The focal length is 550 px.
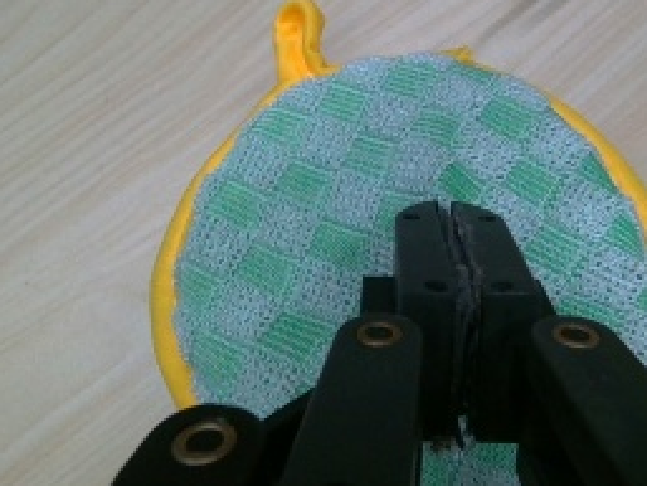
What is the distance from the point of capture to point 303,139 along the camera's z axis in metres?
0.158

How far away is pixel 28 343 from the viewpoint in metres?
0.200

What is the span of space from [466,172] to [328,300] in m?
0.049

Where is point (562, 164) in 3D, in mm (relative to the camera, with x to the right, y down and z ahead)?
(61, -20, 132)

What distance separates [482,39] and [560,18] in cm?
2.9

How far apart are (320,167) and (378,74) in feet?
0.117

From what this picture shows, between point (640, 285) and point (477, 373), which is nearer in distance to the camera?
point (477, 373)

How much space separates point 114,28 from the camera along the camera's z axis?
225 millimetres

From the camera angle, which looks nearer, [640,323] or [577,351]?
[577,351]

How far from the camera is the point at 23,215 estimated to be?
0.213 m

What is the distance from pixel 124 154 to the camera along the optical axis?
0.210 m

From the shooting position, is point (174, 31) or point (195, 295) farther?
point (174, 31)

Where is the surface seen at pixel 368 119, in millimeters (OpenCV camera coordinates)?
(13, -35, 155)

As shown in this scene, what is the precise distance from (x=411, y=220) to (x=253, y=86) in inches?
4.65

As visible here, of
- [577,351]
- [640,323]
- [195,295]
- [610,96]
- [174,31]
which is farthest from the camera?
[174,31]

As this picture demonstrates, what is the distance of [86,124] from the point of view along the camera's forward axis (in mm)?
217

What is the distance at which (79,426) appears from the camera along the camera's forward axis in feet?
0.620

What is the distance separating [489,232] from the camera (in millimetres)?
97

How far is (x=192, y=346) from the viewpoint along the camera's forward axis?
0.138 metres

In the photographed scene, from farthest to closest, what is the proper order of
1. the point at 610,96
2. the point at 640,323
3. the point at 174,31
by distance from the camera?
the point at 174,31
the point at 610,96
the point at 640,323

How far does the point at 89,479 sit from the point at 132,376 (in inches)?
1.29

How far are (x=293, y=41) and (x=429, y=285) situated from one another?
0.133m

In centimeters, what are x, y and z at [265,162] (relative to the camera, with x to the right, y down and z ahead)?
(-1.6, -2.3, 15.8)
